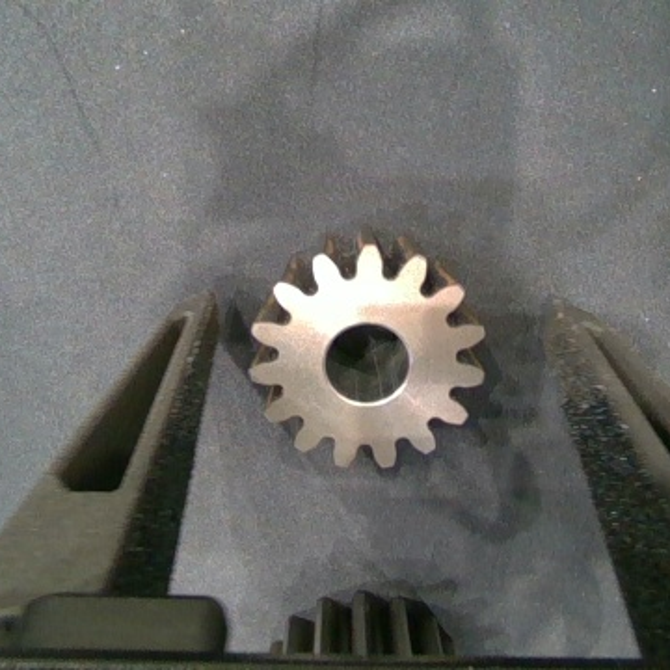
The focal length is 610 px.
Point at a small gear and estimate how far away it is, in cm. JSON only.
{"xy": [337, 384], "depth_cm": 11.7}
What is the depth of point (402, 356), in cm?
12.3
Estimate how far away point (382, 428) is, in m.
0.116
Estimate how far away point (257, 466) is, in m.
0.144
